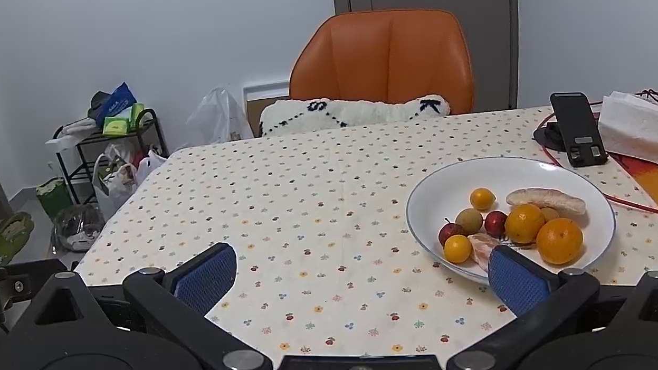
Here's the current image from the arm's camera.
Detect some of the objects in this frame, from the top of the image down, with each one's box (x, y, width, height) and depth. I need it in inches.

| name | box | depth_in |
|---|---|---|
| orange leather chair | [290, 10, 184, 104] | 38.6 |
| black smartphone | [550, 92, 57, 76] | 19.7 |
| black metal cart | [53, 108, 116, 96] | 72.2 |
| white plate | [406, 157, 210, 127] | 16.6 |
| orange fruit | [470, 187, 25, 24] | 15.9 |
| sausage | [506, 188, 80, 28] | 13.9 |
| orange fruit | [505, 204, 41, 40] | 13.3 |
| brown kiwi | [455, 208, 28, 27] | 14.5 |
| orange fruit | [536, 218, 47, 48] | 12.0 |
| orange fruit | [444, 235, 28, 29] | 12.9 |

